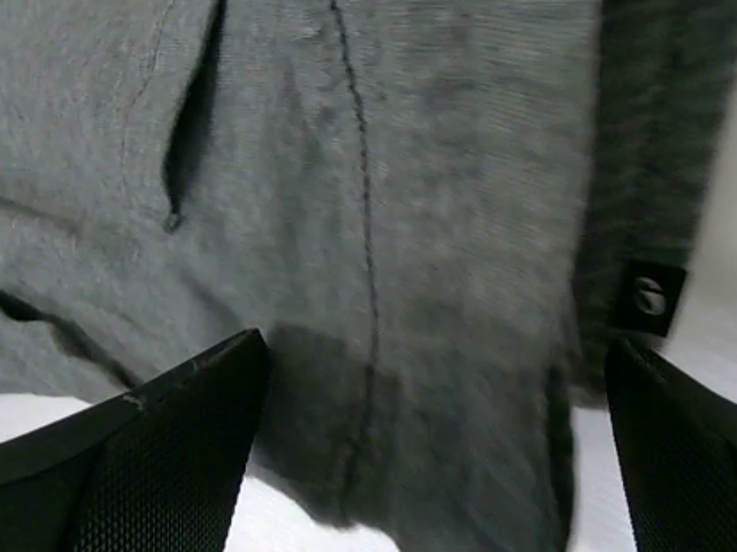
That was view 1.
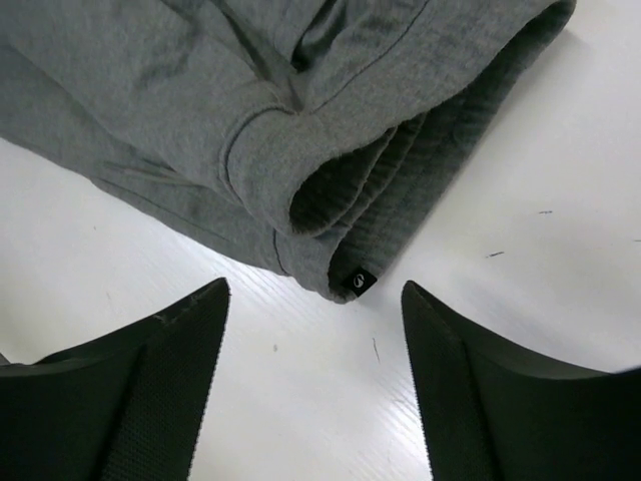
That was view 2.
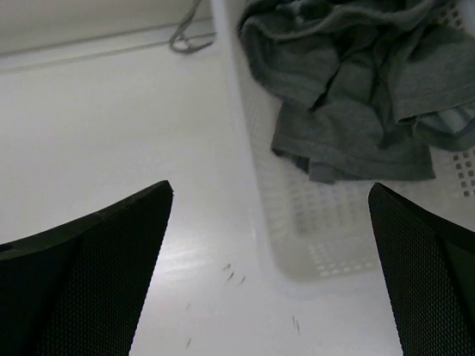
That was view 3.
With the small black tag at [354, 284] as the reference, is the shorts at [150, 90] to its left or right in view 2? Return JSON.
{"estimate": "left"}
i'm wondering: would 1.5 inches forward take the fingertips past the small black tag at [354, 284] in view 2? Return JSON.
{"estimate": false}
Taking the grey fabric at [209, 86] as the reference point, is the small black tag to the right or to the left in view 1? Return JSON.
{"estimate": "right"}
